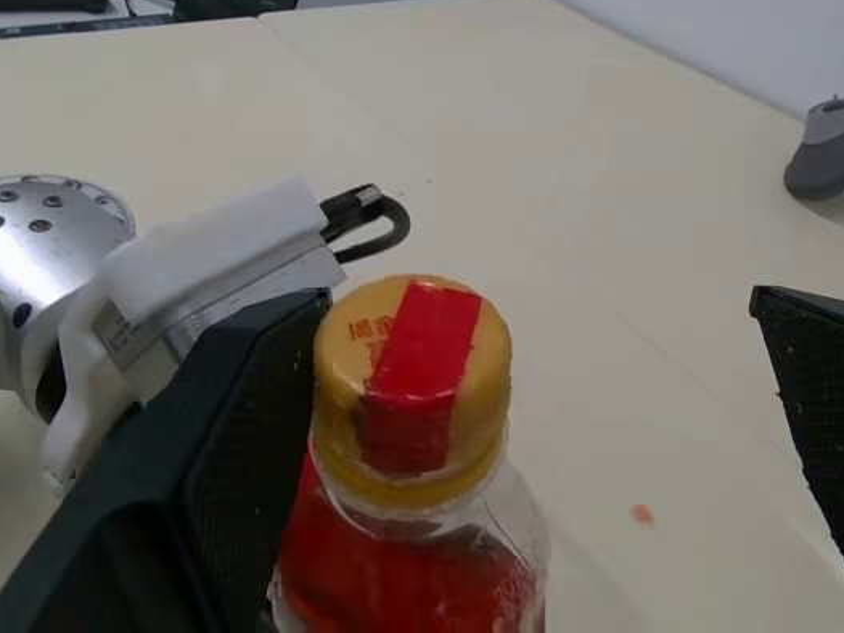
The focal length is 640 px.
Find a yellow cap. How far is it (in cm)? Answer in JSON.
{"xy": [413, 351], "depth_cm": 8.8}
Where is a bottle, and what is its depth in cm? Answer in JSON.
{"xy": [413, 535], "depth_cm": 9.5}
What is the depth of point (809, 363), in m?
0.087
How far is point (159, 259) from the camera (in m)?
0.118
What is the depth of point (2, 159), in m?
0.410
